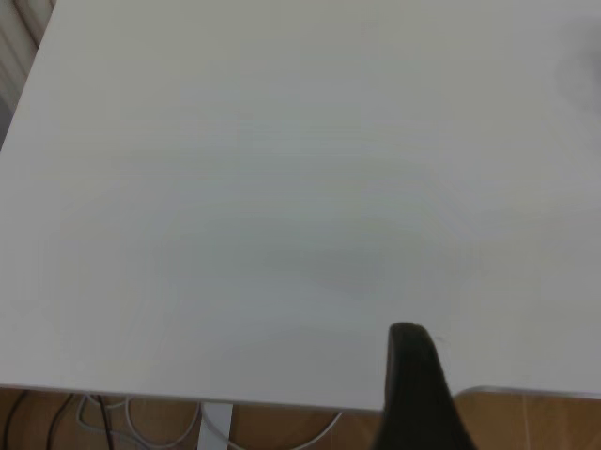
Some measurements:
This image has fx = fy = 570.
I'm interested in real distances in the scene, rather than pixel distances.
dist point <128, 139> to point <355, 78>: 9.2 inches
farther from lens, point <355, 78> or point <325, 358>: Point <355, 78>
depth of point <283, 219>: 20.5 inches
camera-to-point <26, 247> distance: 20.0 inches
spatial distance point <325, 358> to point <283, 219>: 5.2 inches
point <256, 347> distance to camera: 18.4 inches
depth of point <128, 139>: 22.0 inches
